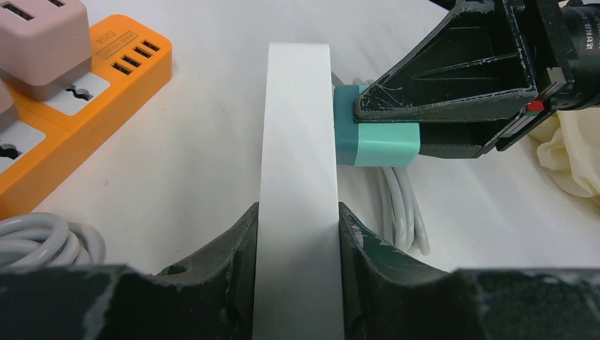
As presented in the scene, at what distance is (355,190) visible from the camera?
26.3cm

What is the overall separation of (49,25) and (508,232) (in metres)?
0.395

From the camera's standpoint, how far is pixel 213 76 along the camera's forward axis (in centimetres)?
26.7

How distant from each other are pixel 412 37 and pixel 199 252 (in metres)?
0.466

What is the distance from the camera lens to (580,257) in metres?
0.337

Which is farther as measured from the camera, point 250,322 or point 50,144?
point 50,144

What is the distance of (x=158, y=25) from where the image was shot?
0.274 meters

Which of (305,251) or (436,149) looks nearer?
(305,251)

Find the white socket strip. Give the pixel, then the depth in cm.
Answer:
(296, 120), 13.1 cm

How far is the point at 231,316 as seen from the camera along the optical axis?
71mm

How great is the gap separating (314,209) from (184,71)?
0.203m

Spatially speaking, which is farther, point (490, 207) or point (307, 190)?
point (490, 207)

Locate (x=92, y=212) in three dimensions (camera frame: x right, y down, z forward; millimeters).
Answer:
(-126, 25, 179)

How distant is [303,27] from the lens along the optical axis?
0.358 meters

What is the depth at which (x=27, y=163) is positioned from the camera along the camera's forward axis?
15.2 cm

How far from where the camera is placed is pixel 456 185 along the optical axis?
0.319m

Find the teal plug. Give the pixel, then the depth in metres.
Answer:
(385, 145), 0.155 metres

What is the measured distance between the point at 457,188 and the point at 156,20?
0.334 meters

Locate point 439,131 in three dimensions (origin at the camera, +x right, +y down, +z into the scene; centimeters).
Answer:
(8.2, -2.4, 18.4)
